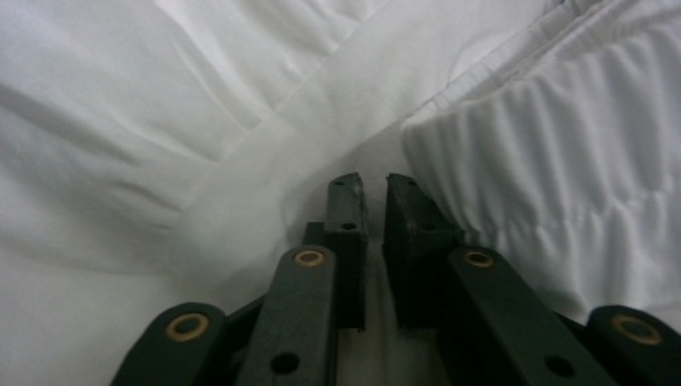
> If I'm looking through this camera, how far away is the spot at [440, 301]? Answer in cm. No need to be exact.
approx. 8 cm
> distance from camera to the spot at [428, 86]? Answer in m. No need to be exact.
approx. 0.15 m
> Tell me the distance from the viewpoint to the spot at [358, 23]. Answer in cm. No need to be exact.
approx. 16 cm
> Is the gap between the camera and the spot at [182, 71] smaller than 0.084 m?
no
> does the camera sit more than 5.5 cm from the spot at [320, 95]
yes
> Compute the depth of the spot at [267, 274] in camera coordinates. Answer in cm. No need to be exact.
approx. 10 cm
